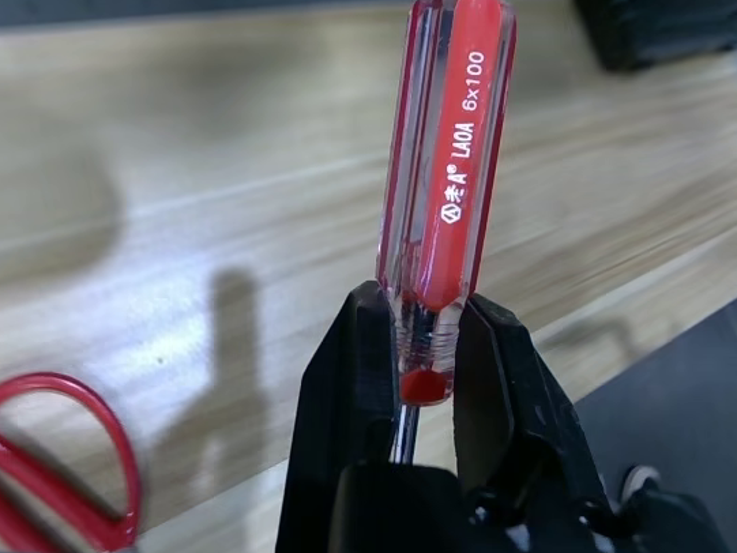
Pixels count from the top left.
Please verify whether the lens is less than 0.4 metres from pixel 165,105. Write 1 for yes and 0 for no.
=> 1
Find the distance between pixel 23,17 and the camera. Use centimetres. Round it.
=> 24
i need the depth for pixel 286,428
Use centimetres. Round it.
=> 27
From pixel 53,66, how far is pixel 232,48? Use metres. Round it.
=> 0.09
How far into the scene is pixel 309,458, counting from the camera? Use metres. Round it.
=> 0.08
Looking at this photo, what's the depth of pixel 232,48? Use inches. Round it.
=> 12
